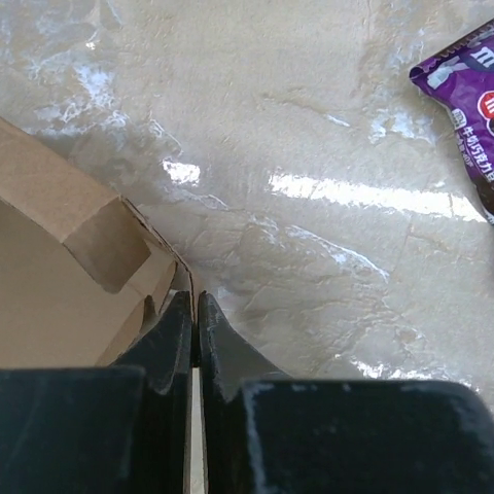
**Question:** Swinging the camera to the left, is the small purple packet at pixel (471,77) lost from view later or earlier than the middle of the current shot?
[1] earlier
[2] later
**Answer:** [1] earlier

**Question:** Sorting the image centre and the plain brown cardboard box at pixel (37,270) by x ascending, which comes first, the centre or the object?
[1] the centre
[2] the object
**Answer:** [2] the object

**Question:** From the camera's view, if a tape measure were pulled out from the gripper to reach the small purple packet at pixel (471,77), which way would it extend, left or right?
[1] left
[2] right
**Answer:** [2] right

